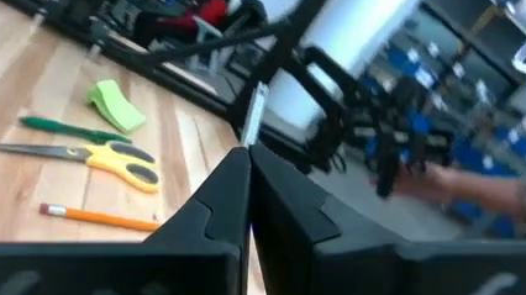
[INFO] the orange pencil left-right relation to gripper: Left.
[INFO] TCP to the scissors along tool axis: 31.5 centimeters.
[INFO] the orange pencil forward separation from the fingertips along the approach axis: 18.6 centimeters.
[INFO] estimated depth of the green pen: 48.0 centimeters.
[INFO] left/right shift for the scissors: 12.0 centimeters to the left.
